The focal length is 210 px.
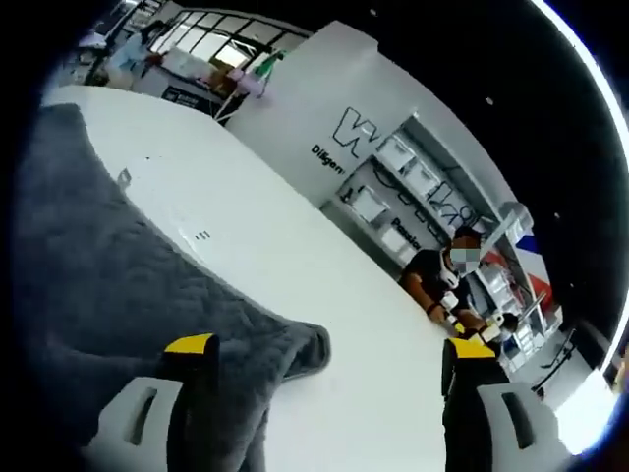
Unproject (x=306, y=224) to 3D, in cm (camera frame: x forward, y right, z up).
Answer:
(56.6, -5.6, 5.9)

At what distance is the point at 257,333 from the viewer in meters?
0.183

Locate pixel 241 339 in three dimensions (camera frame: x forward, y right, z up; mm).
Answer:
(166, -78, -86)

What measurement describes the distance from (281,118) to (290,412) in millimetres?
2669

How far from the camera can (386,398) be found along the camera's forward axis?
0.235m

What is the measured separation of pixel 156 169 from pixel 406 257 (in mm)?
2049

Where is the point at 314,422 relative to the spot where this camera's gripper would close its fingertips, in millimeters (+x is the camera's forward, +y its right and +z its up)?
(19, -22, -114)

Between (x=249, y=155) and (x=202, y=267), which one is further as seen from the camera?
(x=249, y=155)

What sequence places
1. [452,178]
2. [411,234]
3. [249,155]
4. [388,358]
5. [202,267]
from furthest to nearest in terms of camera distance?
[411,234] > [452,178] > [249,155] > [388,358] > [202,267]

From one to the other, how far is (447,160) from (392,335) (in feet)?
6.706

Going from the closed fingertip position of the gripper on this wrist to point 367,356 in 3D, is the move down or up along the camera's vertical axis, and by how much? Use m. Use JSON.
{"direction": "down", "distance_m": 0.120}

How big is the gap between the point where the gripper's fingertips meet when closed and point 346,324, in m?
0.217

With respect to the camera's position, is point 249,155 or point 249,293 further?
point 249,155

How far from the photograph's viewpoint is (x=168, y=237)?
188 mm

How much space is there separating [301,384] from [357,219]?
174.5 cm

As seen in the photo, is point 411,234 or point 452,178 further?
point 411,234

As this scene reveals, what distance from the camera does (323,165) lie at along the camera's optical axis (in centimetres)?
233.3

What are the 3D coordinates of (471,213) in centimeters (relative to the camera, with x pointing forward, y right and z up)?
(221.0, 187.8, 42.0)

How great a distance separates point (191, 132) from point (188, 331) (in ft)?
1.917

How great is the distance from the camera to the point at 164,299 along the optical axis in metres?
0.138

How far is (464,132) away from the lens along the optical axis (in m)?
1.940

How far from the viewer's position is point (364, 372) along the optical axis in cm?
25.8

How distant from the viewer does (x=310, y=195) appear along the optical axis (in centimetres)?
244.6

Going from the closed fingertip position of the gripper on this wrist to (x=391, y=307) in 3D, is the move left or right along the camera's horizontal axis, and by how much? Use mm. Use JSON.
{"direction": "right", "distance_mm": 175}

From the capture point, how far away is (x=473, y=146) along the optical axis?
1.967m

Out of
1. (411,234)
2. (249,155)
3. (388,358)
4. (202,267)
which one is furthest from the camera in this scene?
(411,234)

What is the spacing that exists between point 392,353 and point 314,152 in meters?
2.361
